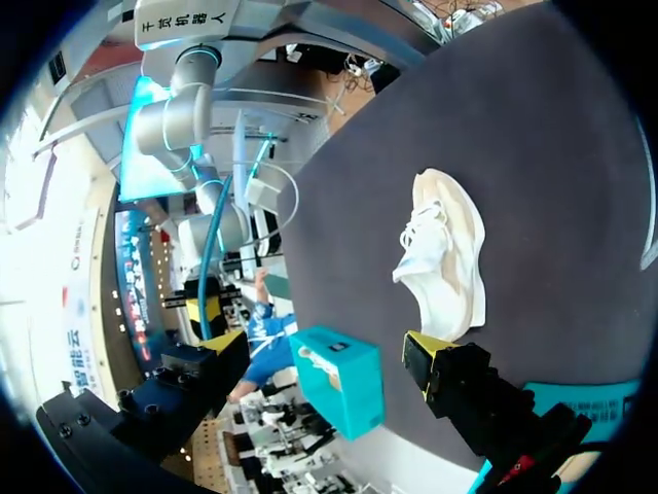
Between pixel (398, 231) and pixel (186, 119), how far is it in inches? Approximately 19.9 inches.
How far is pixel (364, 154) to pixel (313, 428) in inches? It's about 68.9 inches.
How far from the camera would you say pixel (437, 157) is in inches? I'd estimate 13.4 inches.
Estimate the distance from the camera to pixel (313, 428). Use inches. It's 48.9 inches away.
